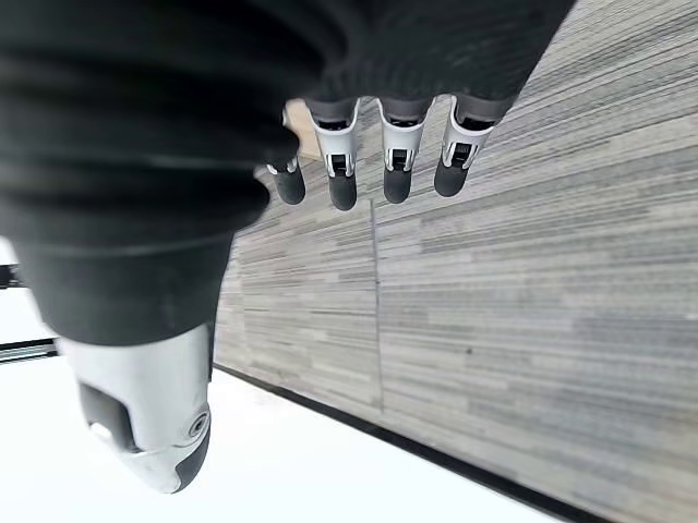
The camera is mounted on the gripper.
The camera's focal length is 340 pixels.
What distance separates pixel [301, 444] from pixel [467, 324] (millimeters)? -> 579mm
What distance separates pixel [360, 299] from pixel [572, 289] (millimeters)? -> 530mm
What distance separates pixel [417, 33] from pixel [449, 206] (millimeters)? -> 727mm
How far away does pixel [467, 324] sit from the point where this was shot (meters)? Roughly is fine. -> 0.74m
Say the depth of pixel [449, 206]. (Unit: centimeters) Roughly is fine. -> 74cm
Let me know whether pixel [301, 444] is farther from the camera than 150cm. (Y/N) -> N
